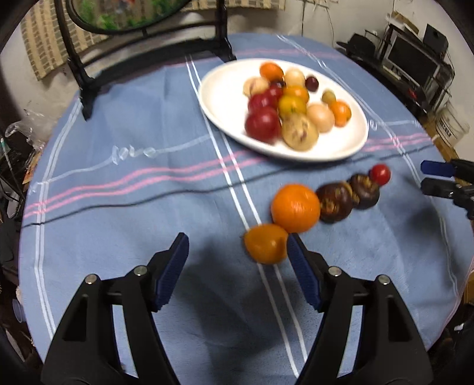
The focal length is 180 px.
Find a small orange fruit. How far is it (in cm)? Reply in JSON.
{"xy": [264, 243], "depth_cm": 13.4}
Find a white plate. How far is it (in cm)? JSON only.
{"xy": [350, 147], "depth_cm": 18.7}
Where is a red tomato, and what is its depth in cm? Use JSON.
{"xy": [380, 174], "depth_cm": 17.6}
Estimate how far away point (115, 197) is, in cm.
17.6
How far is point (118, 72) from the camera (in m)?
0.283
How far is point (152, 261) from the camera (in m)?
0.082
